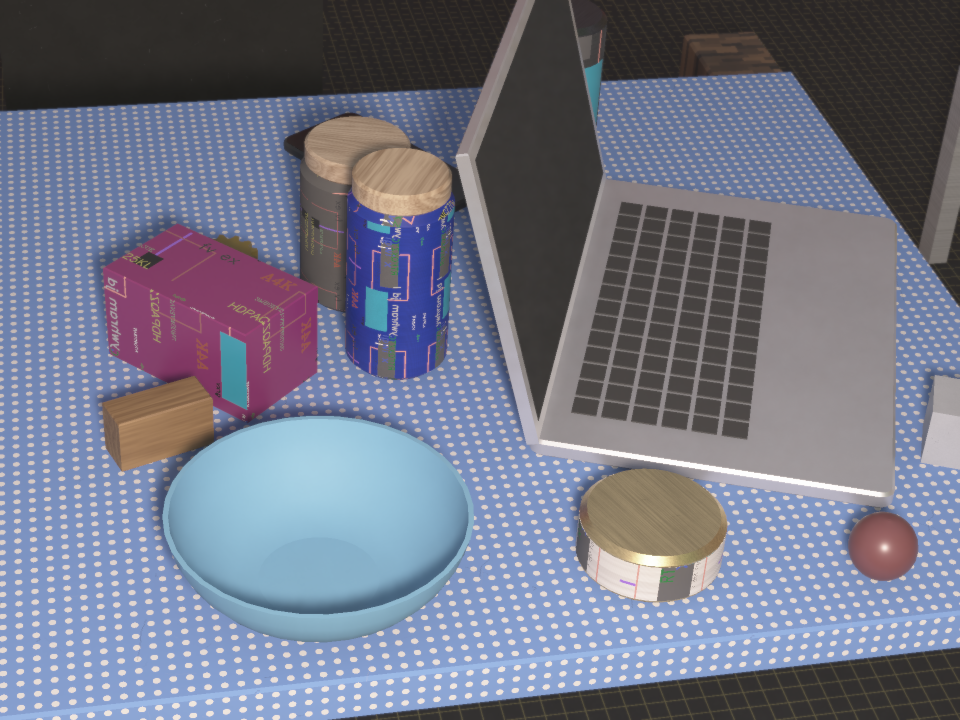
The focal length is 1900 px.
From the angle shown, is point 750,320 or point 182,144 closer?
point 750,320

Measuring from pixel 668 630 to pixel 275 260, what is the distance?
437 mm

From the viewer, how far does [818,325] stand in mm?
1292

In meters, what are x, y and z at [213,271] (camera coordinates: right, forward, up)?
(-0.169, 1.205, 0.056)

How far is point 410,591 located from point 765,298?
1.274ft

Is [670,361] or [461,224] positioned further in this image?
[461,224]

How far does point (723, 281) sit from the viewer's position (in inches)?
52.30

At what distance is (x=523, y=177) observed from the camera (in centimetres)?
118.3

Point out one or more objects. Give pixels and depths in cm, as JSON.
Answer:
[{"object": "ball", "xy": [883, 546], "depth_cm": 107.8}, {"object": "jar", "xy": [398, 263], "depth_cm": 117.6}]

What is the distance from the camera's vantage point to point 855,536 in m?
1.091

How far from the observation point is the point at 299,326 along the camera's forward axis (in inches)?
47.15

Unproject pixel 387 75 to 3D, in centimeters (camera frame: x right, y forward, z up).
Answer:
(-17.1, 351.4, 52.5)

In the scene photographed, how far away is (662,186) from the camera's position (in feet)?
4.775

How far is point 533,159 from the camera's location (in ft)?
3.977

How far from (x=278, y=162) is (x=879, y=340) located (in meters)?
0.477

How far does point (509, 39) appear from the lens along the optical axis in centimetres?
118.5

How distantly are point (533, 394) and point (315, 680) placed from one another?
24.5 cm

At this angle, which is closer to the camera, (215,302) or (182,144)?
(215,302)
